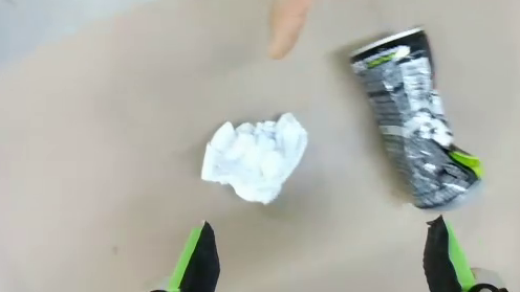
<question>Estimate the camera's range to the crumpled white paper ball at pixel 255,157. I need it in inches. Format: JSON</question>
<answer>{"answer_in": 8.8}</answer>
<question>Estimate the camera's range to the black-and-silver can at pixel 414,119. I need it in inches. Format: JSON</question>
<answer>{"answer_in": 8.6}</answer>
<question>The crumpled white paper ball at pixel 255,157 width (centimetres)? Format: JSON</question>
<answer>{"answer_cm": 5.2}</answer>
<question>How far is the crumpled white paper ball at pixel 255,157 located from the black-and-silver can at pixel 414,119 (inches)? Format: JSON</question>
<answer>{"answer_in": 3.8}</answer>
